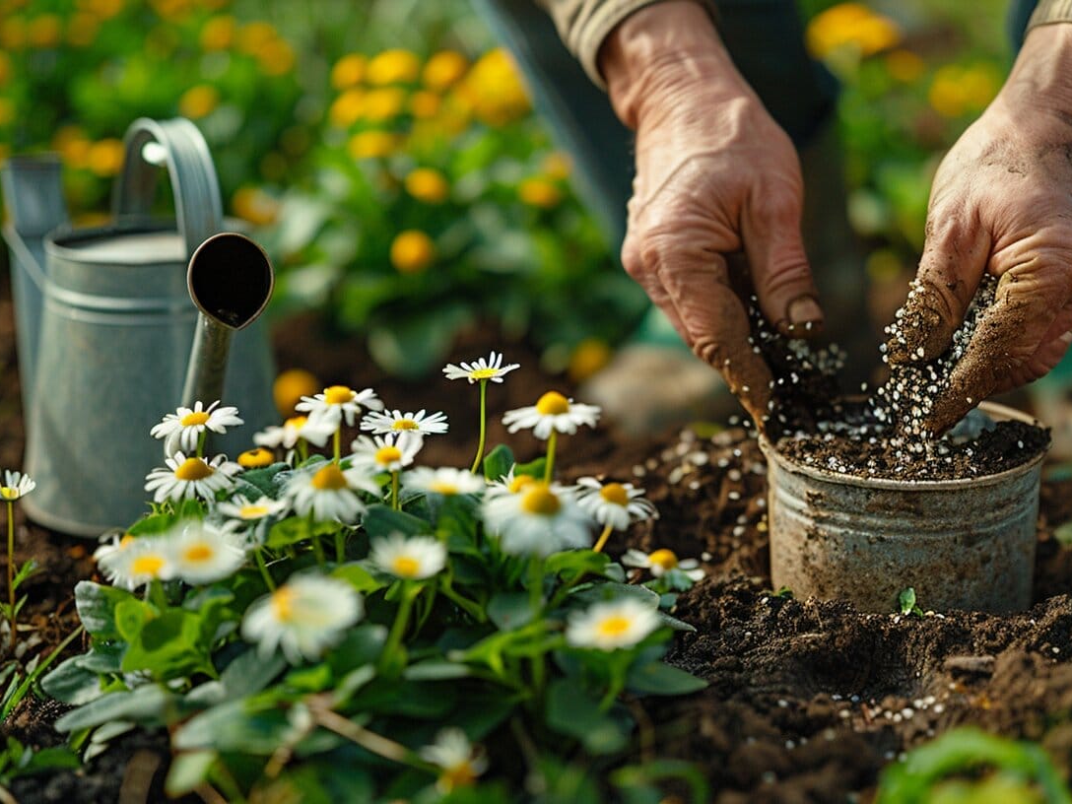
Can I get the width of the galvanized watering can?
16.6 cm
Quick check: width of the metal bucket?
14.8 cm
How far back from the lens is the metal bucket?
102.9 cm
